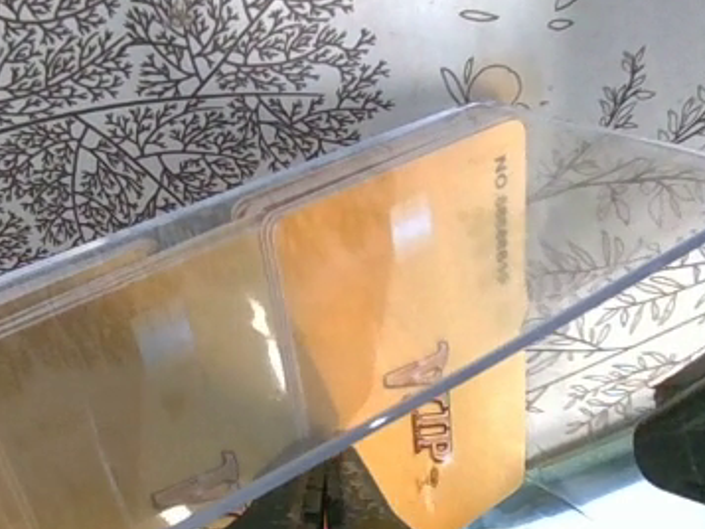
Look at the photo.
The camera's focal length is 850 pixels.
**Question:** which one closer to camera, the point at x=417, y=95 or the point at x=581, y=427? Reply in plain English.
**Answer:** That's the point at x=417, y=95.

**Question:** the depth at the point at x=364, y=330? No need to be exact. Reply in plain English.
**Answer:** Looks like 145 millimeters.

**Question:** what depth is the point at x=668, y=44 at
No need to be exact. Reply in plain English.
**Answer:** Somewhere near 164 millimeters.

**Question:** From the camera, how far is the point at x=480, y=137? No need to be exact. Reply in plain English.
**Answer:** 156 millimeters, roughly.

